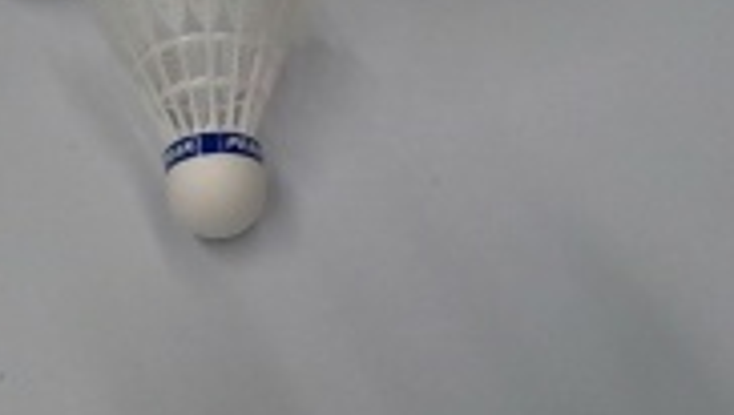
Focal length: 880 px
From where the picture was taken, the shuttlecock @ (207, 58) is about 0.227 m away.
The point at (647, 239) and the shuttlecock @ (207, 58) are 0.128 m apart.
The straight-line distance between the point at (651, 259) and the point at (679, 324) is 0.020 m.
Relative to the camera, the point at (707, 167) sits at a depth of 0.260 m.
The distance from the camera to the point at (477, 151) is 0.260 m.
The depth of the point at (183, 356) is 0.215 m.
